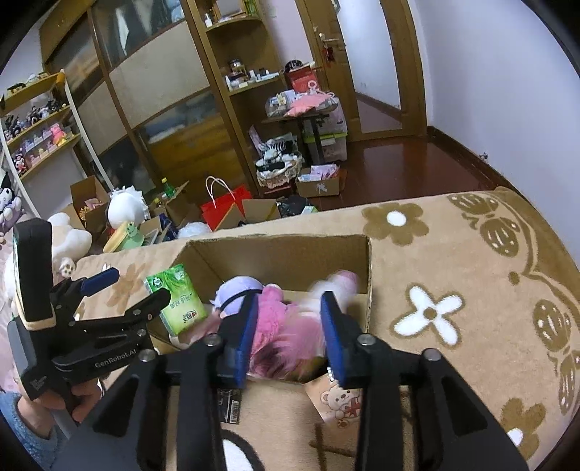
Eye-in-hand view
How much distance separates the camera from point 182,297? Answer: About 23.2 cm
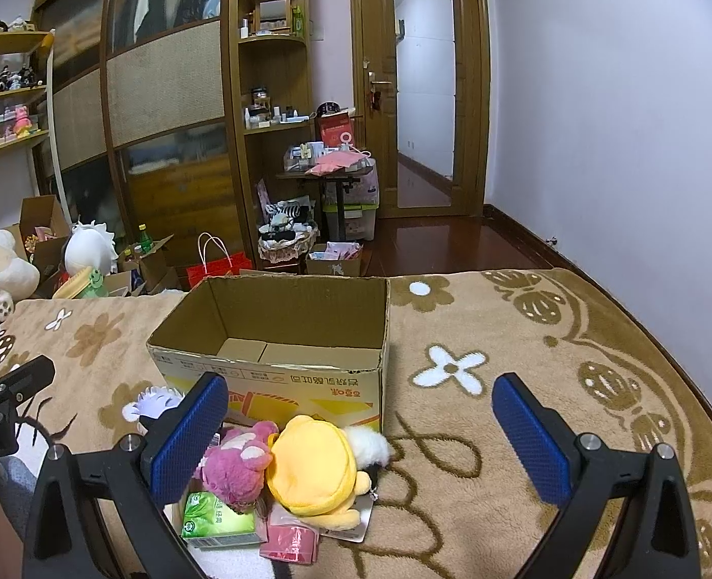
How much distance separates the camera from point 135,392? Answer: About 34.5 cm
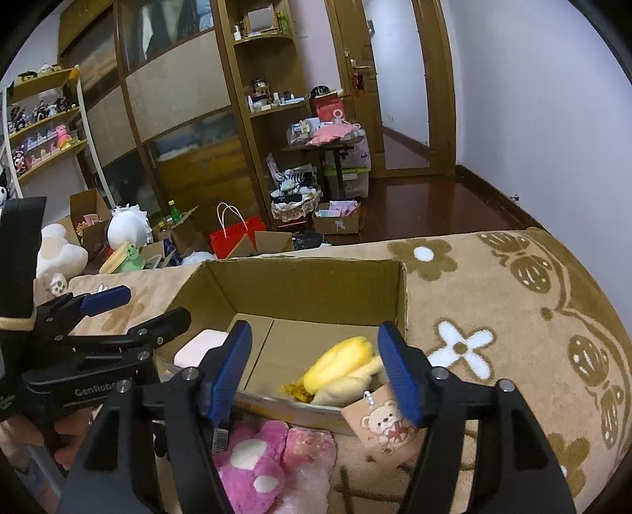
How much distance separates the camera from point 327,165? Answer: About 144.6 cm
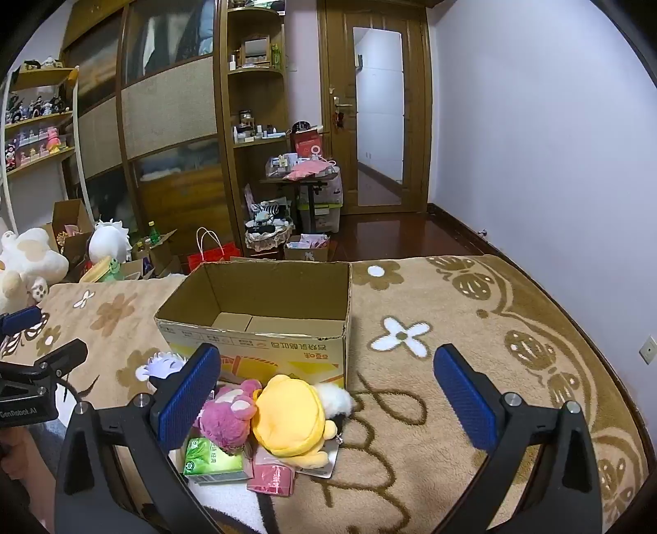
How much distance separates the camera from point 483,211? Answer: About 142.7 cm
